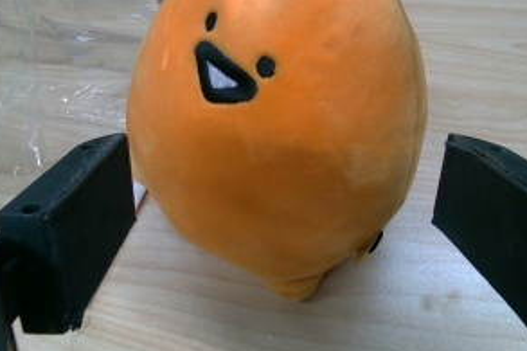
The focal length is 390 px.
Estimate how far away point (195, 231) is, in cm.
14.7
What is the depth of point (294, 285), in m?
0.164
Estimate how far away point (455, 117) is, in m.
0.232
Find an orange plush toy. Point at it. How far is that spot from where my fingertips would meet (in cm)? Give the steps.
Where the fingertips would meet: at (283, 172), depth: about 11.2 cm
Orange plush toy: at (276, 117), depth: about 11.2 cm
Forward = object depth - fingertip depth = 11.2 - 11.2 = 0.0 cm
Right of the fingertips: about -0.2 cm
Down from the fingertips: about -1.5 cm
Distance = sqrt(forward^2 + right^2 + down^2) = sqrt(0.0^2 + (-0.2)^2 + (-1.5)^2) = 1.5 cm
